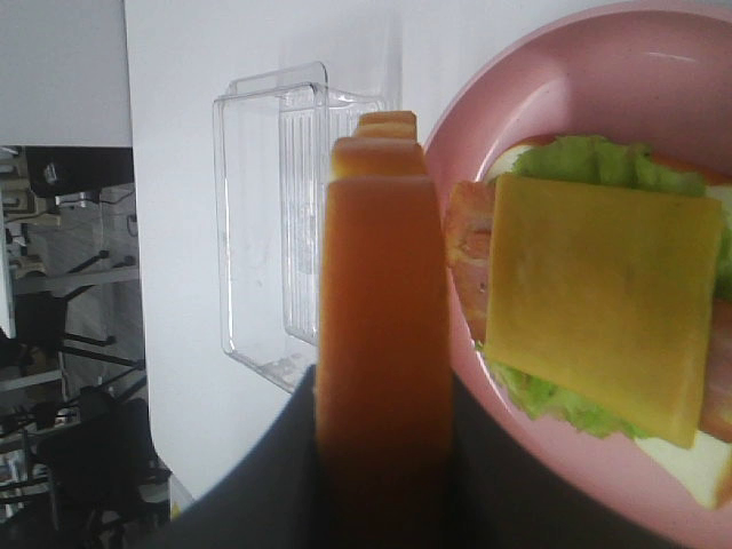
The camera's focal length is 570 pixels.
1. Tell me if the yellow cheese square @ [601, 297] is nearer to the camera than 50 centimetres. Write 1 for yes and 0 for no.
1
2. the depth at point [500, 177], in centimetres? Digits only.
23.2
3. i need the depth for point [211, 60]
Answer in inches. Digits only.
20.0
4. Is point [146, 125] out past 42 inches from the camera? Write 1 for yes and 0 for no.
0
